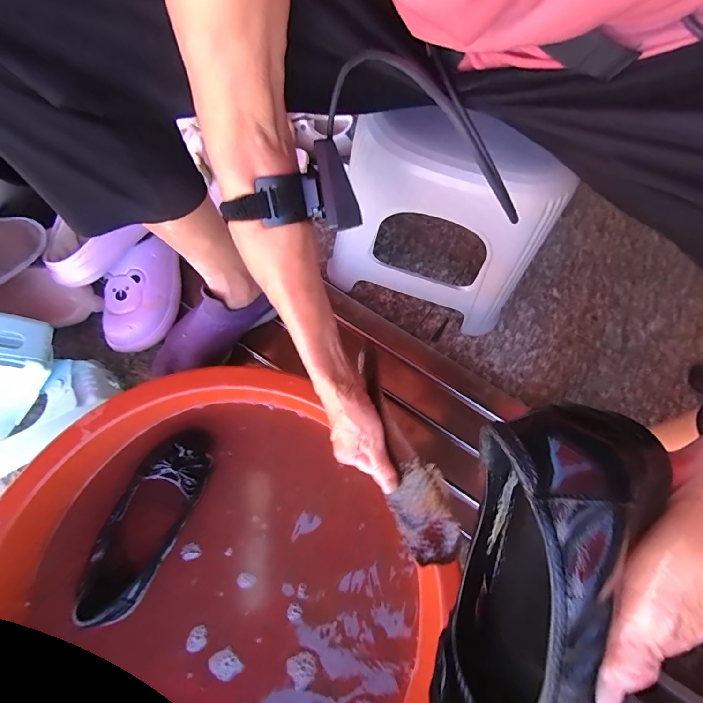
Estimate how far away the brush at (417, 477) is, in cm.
37.2
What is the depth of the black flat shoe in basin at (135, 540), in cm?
44.9
